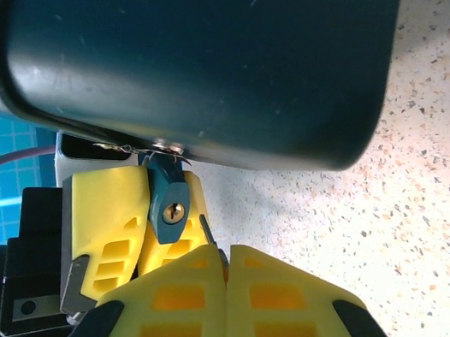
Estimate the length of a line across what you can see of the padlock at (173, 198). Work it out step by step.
Real span ≈ 1.4 cm
Edges: (151, 199), (190, 198)
Span in pixels = √((190 - 151)² + (199 - 198)²) = 39 px
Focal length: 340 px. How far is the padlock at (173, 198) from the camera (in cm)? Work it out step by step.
Distance = focal length × real span / span in pixels = 340 × 1.4 / 39 = 12.2 cm
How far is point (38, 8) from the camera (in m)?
0.051
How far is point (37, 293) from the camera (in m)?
0.161
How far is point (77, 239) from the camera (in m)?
0.122
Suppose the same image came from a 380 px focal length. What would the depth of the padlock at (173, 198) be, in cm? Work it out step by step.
Distance = focal length × real span / span in pixels = 380 × 1.4 / 39 = 13.6 cm
